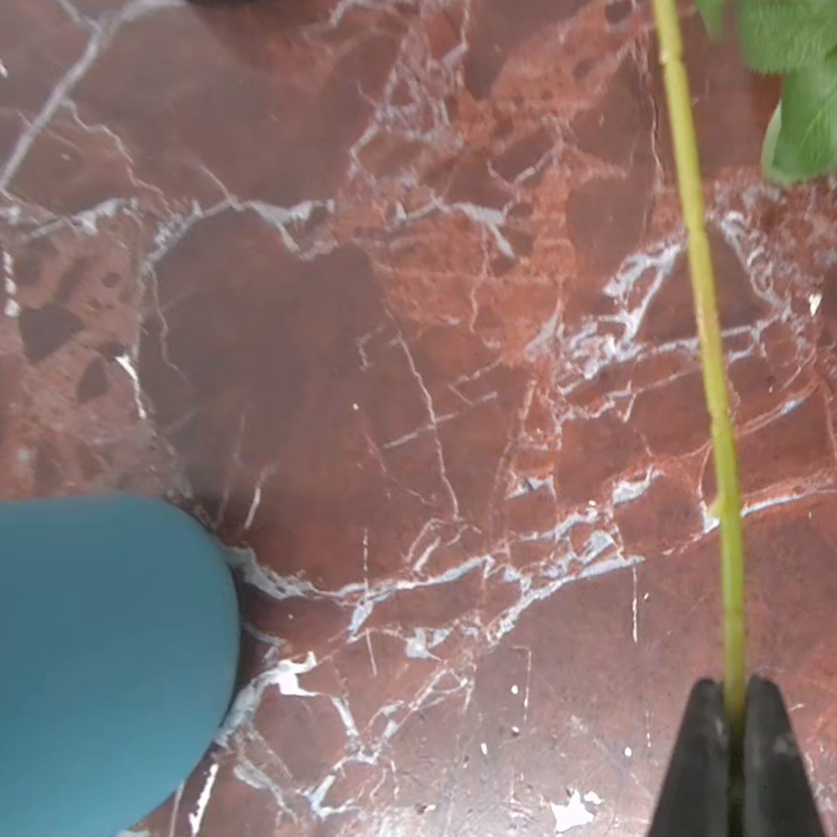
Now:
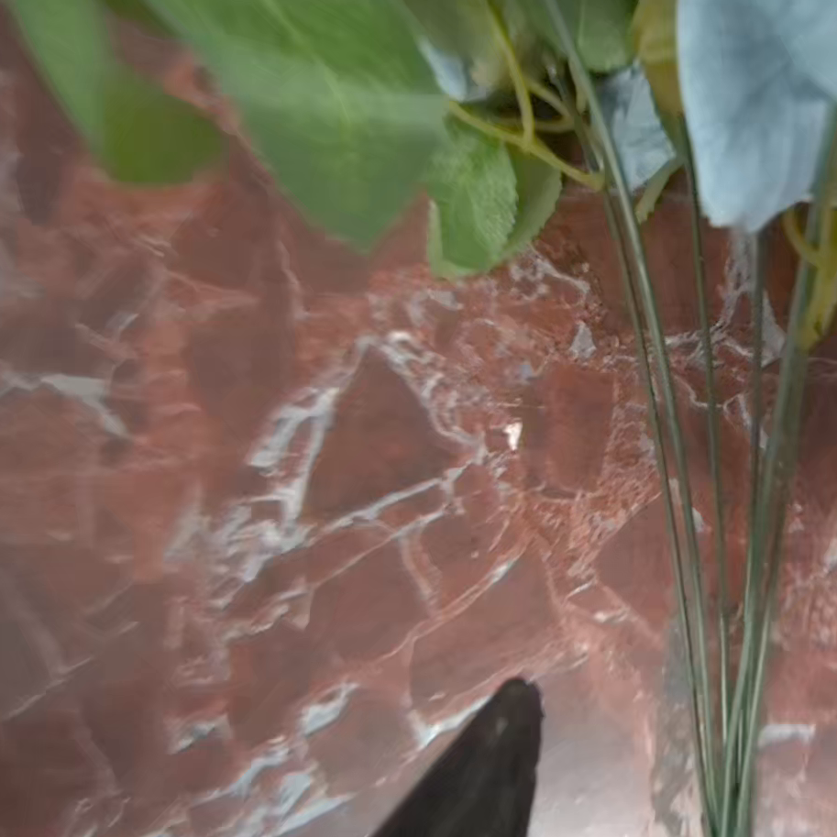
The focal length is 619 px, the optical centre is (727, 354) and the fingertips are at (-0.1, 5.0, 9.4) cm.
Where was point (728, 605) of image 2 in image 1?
out of view
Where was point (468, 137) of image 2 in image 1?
out of view
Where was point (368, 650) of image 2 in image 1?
[674, 448]
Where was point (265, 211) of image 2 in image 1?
[643, 111]
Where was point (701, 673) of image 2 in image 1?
out of view
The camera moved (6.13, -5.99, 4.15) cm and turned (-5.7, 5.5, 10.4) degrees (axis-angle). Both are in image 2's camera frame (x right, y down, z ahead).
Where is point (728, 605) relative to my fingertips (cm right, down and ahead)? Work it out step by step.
Match in image 1: out of view, so can't triangulate
Depth: about 15.8 cm
Right of the camera: about 0.0 cm
Down from the camera: about 6.0 cm
From the fingertips = (right, down, depth) - fingertips = (0.0, 6.0, 15.8) - (-0.1, 5.0, 9.4) = (0.1, 1.0, 6.4) cm
Between the fingers? no
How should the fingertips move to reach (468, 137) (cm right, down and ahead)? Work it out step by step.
Match in image 1: out of view, so can't triangulate
Depth: about 13.7 cm
Right of the camera: about -5.7 cm
Down from the camera: about -4.5 cm
From the fingertips = (right, down, depth) - fingertips = (-5.7, -4.5, 13.7) - (-0.1, 5.0, 9.4) = (-5.6, -9.5, 4.3) cm
Between the fingers? no
